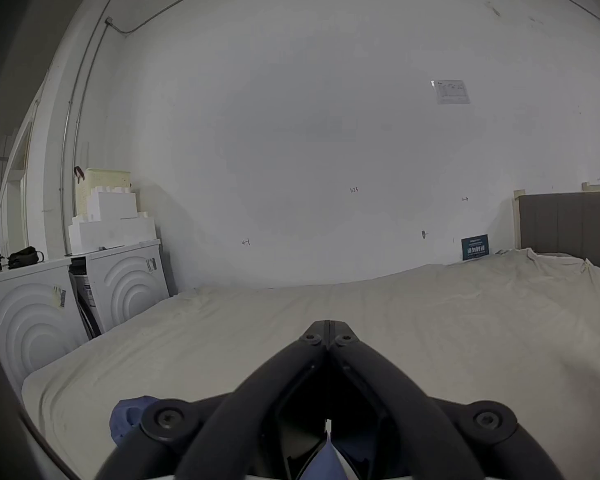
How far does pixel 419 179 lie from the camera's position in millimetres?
1063

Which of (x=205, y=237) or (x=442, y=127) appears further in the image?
(x=205, y=237)

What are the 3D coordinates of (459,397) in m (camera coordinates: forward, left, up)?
(0.291, -0.275, -0.298)

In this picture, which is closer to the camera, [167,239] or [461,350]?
[461,350]

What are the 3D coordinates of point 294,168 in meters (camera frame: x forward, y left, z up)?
(1.204, 0.036, 0.379)

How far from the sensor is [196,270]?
1431 millimetres

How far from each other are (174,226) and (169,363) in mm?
1088

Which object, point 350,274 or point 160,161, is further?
point 160,161

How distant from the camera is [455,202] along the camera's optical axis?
3.382ft

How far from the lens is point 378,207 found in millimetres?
1132

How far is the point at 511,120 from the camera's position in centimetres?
86.0

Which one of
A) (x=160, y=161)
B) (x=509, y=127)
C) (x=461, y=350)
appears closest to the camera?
(x=461, y=350)

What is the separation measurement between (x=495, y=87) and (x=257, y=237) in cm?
173.4

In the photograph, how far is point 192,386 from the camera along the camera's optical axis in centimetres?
46.2

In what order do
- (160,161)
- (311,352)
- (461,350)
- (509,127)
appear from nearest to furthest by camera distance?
(311,352) < (461,350) < (509,127) < (160,161)

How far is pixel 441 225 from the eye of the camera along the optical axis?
1065 millimetres

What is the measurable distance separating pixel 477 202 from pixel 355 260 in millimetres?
759

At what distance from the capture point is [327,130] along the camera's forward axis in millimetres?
1136

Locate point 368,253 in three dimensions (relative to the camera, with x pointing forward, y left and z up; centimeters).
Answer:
(117.0, -35.6, -7.4)

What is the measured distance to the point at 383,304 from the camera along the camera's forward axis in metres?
0.778

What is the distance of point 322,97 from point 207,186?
853 mm

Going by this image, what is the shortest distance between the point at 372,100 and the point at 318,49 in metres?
0.481

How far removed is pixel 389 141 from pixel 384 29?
2.571ft
